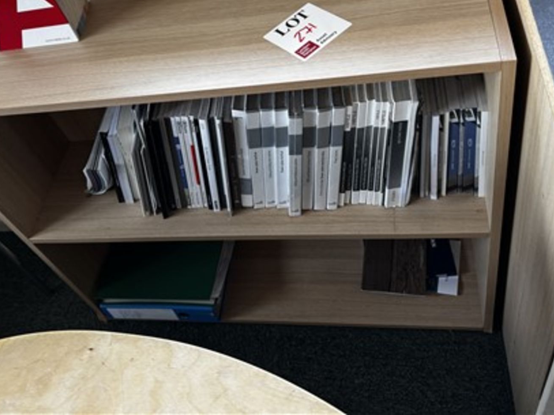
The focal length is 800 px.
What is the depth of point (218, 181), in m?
1.41
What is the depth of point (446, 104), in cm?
126.3
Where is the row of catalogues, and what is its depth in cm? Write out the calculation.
Pixel: (297, 147)
Opposite edges: (87, 163), (483, 137)
Apparent size = sqrt((483 - 87)^2 + (163 - 137)^2) = 397 px
Physical size: about 66.5 cm
Depth = focal length * physical size / apparent size = 800 * 66.5 / 397 = 134.0 cm
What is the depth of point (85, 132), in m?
1.75
